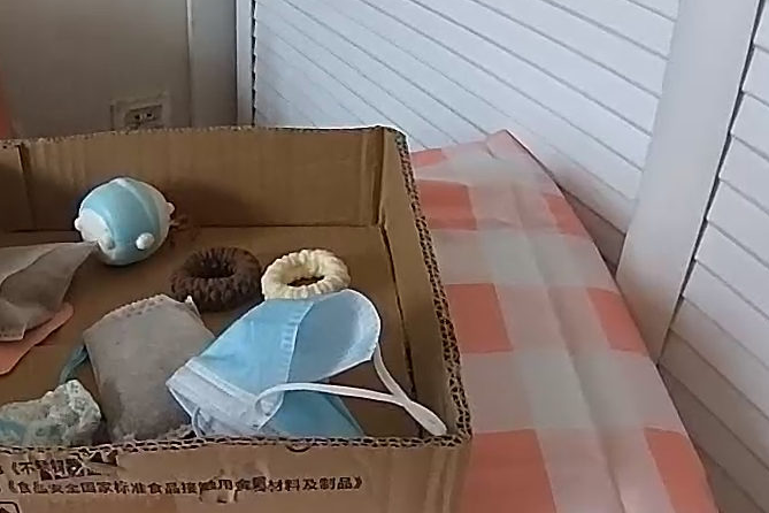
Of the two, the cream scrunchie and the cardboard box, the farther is the cream scrunchie.
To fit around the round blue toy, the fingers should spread 4.6 centimeters.
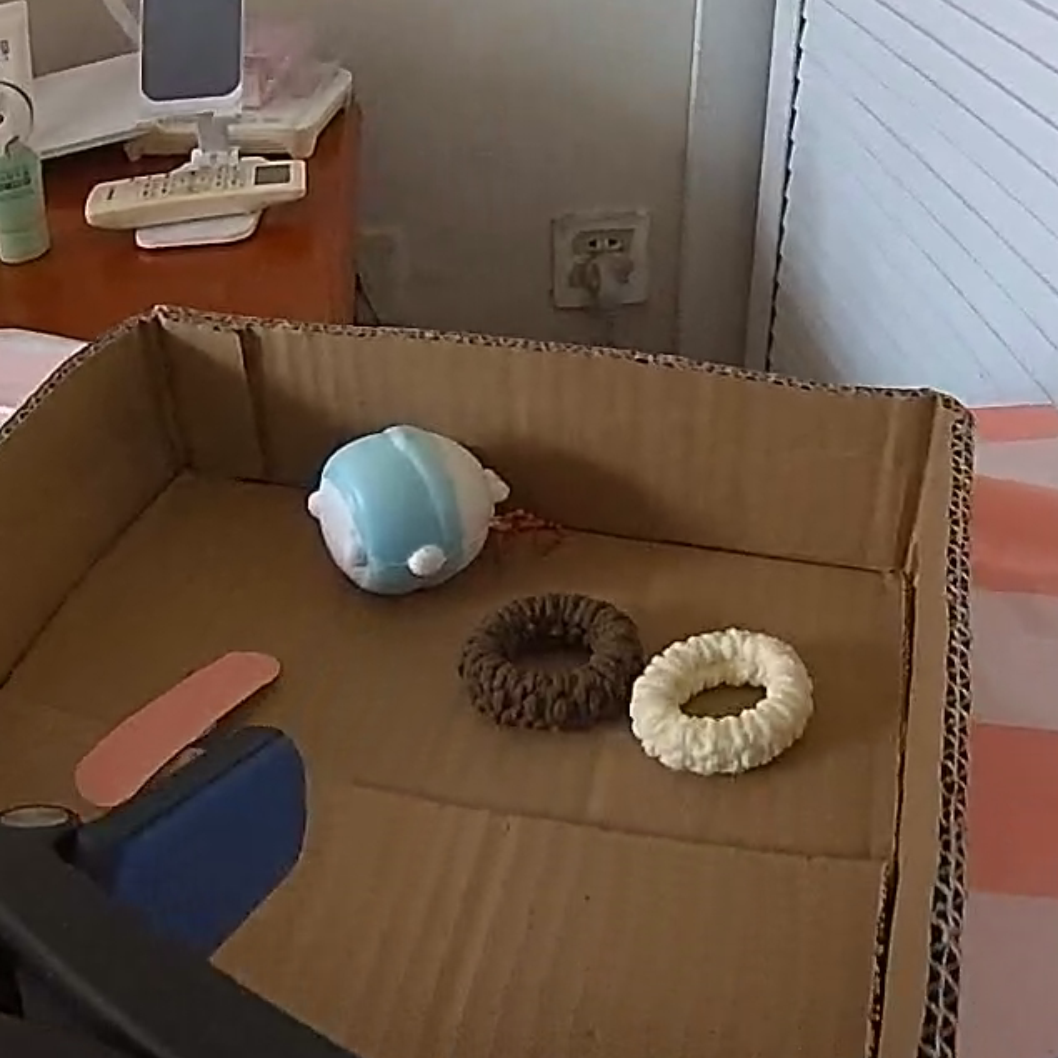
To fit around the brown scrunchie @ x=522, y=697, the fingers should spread 4.7 centimeters.
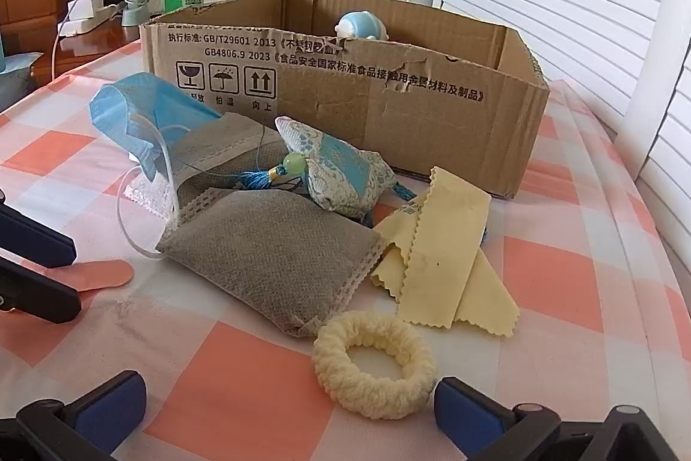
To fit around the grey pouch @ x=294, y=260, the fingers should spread 5.4 centimeters.
